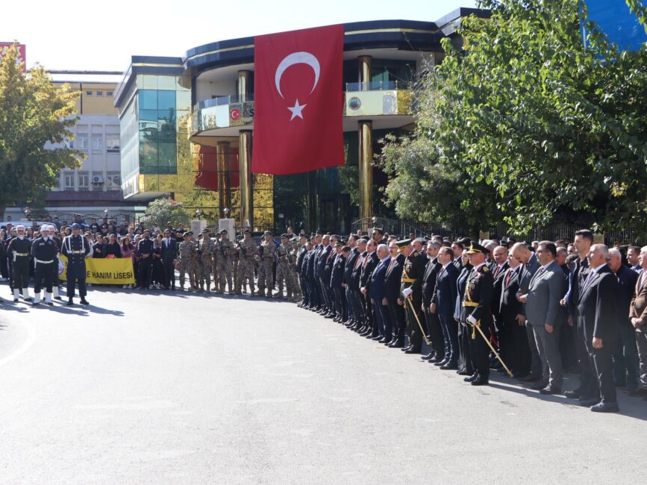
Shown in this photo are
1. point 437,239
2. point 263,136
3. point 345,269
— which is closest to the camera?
point 437,239

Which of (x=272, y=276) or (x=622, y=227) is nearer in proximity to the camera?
(x=622, y=227)

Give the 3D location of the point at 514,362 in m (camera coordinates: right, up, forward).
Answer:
(2.60, -1.63, 10.91)

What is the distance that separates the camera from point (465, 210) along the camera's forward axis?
73.6 ft

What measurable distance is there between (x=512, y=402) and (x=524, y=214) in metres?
6.57

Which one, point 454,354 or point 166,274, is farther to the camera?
point 166,274

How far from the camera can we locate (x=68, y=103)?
165 ft

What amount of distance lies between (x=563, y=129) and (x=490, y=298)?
12.3ft

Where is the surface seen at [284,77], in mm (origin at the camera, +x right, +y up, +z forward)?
(-1731, 7374, 35641)

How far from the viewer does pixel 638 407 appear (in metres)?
8.97

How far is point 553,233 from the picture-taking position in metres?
21.6

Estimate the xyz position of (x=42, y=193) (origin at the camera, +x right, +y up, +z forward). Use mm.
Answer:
(-21141, 3673, 59858)

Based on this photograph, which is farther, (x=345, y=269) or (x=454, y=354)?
(x=345, y=269)

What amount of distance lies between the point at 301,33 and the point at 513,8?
72.1ft

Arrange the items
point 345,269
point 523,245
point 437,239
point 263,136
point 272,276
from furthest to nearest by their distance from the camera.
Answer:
point 263,136 → point 272,276 → point 345,269 → point 437,239 → point 523,245

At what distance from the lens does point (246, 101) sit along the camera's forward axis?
40464mm

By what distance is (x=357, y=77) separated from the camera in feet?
141

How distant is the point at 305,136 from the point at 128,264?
39.1 feet

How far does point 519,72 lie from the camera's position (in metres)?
13.4

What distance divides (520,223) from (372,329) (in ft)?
11.1

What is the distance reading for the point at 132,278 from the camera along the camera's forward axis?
26.1 metres

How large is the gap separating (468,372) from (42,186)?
44.7m

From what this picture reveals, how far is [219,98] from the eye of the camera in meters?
41.1
